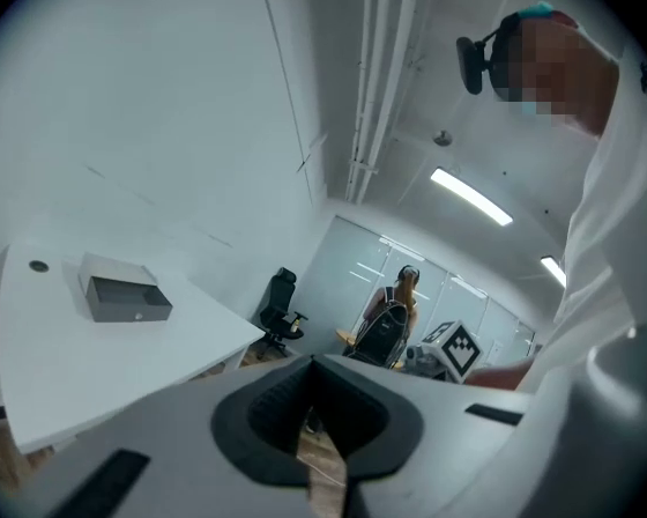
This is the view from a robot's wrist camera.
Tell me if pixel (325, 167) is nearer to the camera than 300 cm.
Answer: Yes
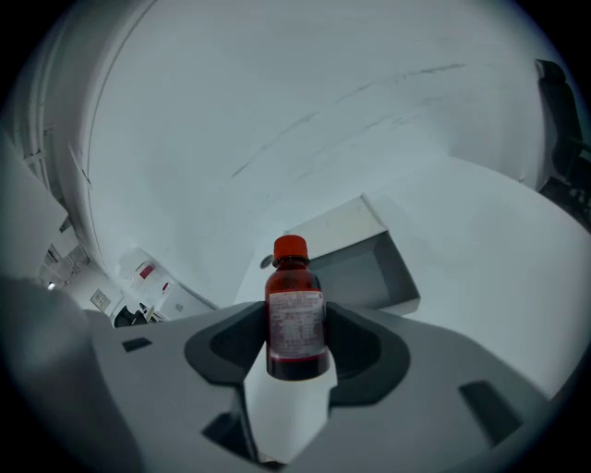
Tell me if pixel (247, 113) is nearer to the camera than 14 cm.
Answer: No
